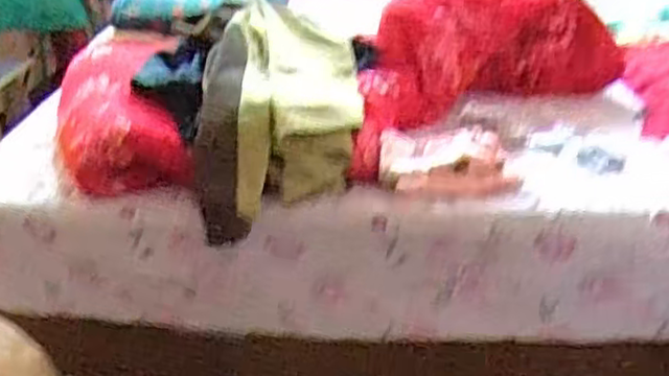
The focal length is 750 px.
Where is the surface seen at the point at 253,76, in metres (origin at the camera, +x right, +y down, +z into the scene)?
(-0.180, -0.246, 1.648)

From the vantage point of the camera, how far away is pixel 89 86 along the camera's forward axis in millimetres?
1741

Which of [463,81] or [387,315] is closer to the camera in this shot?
[387,315]

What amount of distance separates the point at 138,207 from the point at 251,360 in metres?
0.459

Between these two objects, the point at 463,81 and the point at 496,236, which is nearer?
the point at 496,236

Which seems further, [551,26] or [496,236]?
[551,26]

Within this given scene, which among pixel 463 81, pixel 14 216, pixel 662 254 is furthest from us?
pixel 463 81

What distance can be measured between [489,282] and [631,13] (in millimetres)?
1080

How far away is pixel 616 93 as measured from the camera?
70.96 inches

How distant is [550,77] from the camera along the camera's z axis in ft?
5.989

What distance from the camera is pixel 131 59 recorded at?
181.0 centimetres

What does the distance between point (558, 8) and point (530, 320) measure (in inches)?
30.87

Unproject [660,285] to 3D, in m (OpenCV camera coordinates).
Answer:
(0.614, 0.186, 1.449)

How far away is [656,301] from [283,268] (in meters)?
0.723

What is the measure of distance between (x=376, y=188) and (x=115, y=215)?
55.8 cm

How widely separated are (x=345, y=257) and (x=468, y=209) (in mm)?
264

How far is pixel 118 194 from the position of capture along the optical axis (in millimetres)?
1556

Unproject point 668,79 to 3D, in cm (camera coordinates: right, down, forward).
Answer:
(79.3, -25.7, 184.4)

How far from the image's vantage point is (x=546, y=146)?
1.616 metres

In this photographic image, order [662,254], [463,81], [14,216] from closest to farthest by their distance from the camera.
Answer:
1. [662,254]
2. [14,216]
3. [463,81]

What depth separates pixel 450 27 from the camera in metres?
1.843

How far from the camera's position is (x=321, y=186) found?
153.4cm

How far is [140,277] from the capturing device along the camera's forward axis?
1.600 metres
